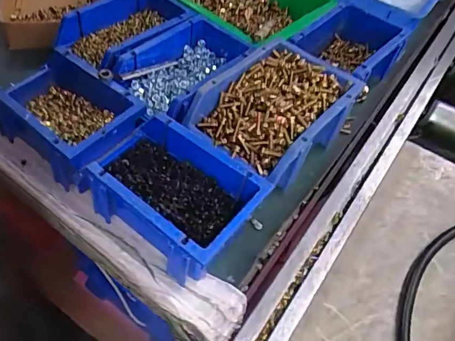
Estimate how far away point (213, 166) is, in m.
0.350
